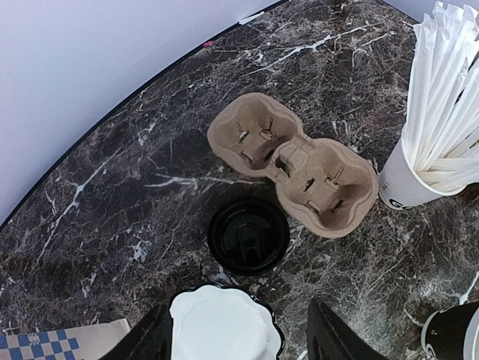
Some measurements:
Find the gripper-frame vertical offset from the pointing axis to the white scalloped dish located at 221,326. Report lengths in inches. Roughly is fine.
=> Down 7 in
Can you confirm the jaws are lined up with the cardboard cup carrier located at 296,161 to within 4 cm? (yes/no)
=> No
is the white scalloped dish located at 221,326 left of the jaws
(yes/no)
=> Yes
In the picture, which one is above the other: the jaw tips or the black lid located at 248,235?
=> The black lid located at 248,235
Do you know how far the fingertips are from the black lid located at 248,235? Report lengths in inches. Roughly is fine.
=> Roughly 8 in
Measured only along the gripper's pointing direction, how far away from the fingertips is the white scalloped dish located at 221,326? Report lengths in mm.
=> Roughly 111 mm
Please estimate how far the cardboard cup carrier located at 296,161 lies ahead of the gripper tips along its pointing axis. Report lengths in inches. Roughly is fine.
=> Roughly 8 in
